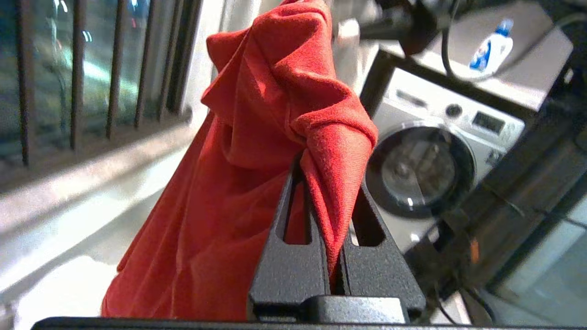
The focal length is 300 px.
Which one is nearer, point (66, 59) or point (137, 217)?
point (66, 59)

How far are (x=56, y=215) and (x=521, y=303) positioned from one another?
1.814 metres

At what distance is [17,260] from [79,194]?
0.196m

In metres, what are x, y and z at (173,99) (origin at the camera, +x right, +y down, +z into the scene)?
(-0.517, -0.297, 1.269)

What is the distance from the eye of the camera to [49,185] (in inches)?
30.23

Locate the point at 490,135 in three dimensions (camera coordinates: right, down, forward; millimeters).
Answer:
(837, -139, 1260)

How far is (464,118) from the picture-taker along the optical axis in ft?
4.120

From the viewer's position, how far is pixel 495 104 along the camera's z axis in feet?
3.966

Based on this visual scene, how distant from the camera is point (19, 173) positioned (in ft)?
2.332

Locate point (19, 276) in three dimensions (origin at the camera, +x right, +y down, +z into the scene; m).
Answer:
(-0.682, 0.270, 0.732)

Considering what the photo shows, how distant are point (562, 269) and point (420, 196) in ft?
2.020

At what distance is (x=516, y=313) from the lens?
4.337 feet

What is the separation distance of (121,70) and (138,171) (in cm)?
33.6

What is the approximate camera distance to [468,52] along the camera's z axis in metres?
1.386

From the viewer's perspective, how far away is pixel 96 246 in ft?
3.148

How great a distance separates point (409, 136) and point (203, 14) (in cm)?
102.7

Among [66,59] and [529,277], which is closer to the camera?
[66,59]

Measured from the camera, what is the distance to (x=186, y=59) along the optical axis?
1200 millimetres

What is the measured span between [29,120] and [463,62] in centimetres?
165.2

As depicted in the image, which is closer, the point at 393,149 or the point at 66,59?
the point at 66,59

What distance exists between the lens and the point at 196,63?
125.6cm
